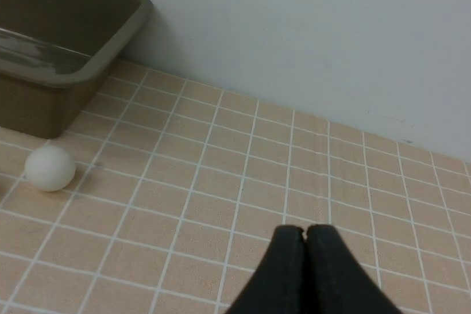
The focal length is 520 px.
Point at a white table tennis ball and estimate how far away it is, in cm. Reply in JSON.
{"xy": [50, 163], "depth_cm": 44.0}
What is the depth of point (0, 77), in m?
0.45
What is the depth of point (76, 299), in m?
0.38
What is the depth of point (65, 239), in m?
0.42
